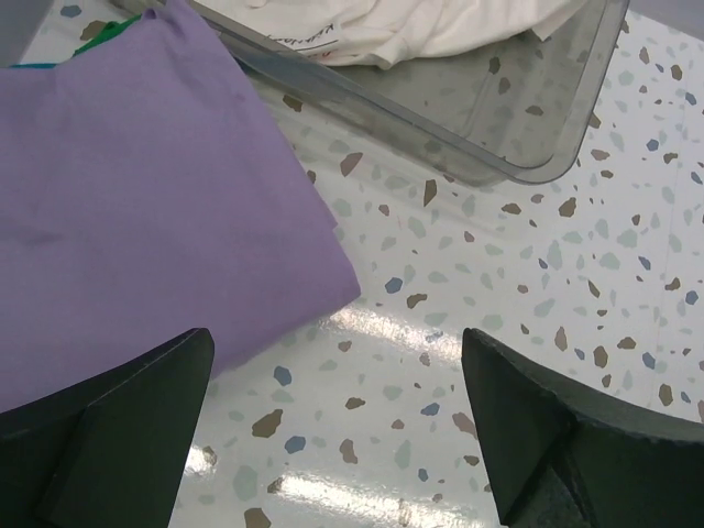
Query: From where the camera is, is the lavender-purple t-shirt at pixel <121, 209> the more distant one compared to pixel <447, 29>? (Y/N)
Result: N
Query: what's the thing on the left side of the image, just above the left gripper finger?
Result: It's a piece of purple fabric, possibly a garment.
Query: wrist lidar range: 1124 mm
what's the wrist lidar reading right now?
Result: The wrist lidar reads 1124 mm.
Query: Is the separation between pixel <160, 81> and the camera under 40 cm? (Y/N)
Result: Y
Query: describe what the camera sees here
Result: A wrist-camera view of a speckled terrazzo-style surface with purple fabric on the left, a clear plastic bin holding white fabric at the top, and two dark gripper fingers at the bottom.
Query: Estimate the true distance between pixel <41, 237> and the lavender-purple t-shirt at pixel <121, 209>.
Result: 4 cm
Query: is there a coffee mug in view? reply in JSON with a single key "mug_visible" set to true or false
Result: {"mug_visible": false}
